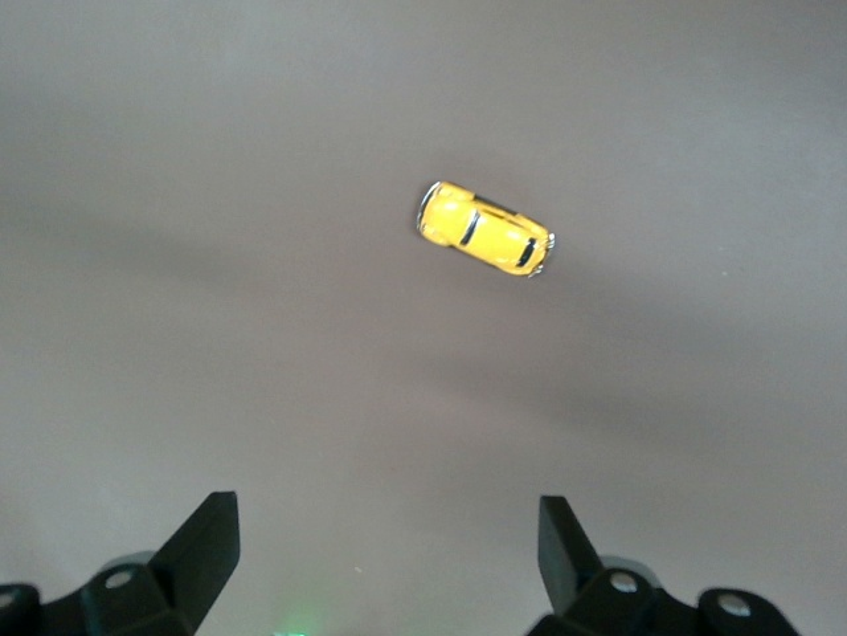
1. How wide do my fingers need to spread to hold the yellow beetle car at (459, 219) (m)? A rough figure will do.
0.05 meters, roughly.
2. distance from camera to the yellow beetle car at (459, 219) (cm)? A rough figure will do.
Depth: 40 centimeters.
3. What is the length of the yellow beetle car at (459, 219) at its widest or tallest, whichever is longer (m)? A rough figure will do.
Around 0.11 meters, longest side.
